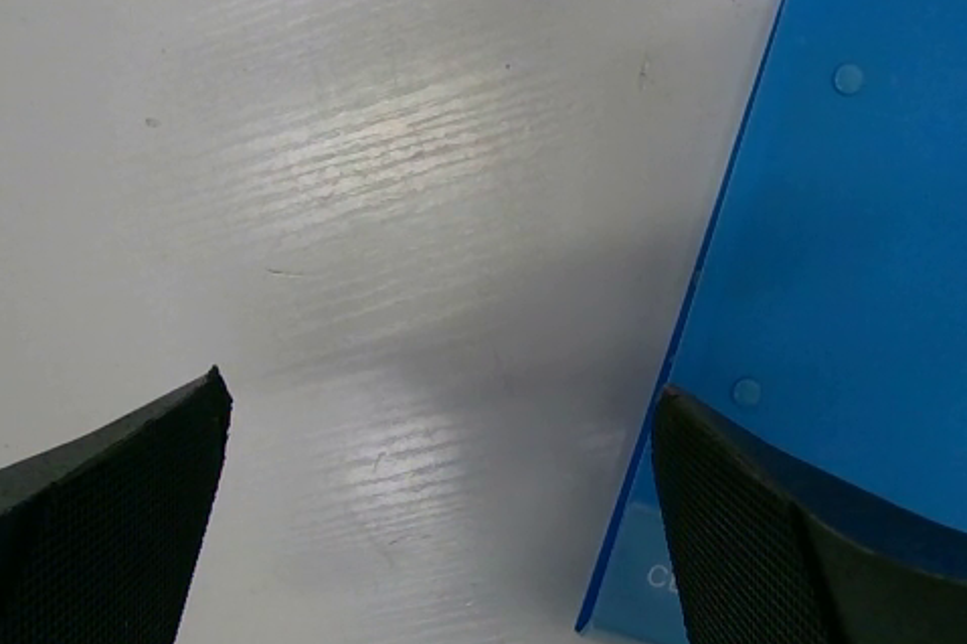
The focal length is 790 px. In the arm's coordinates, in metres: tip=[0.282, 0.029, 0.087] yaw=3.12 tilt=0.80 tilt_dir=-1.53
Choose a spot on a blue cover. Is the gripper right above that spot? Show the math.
Blue cover: pixel (903, 302)
Spot straight below the gripper: (465, 341)
Offset right in the image ≈ 0.120 m
Offset up in the image ≈ 0.014 m
Image right, in the arm's axes = (cos(yaw), sin(yaw)) = (cos(3.12), sin(3.12)) = (-1.000, 0.022)
Image up, in the arm's axes = (-sin(yaw), cos(yaw)) = (-0.022, -1.000)
Move = offset right × image right + offset up × image up = 0.120 × (-1.000, 0.022) + 0.014 × (-0.022, -1.000) = (-0.120, -0.011) m
Goal = tip + move = (0.282, 0.029) + (-0.120, -0.011) = (0.162, 0.018) m
Distance to move = √((-0.120)² + (-0.011)²) = 0.121 m
Lined up (within 0.02 m)? 0.121 ≥ 0.02, so no
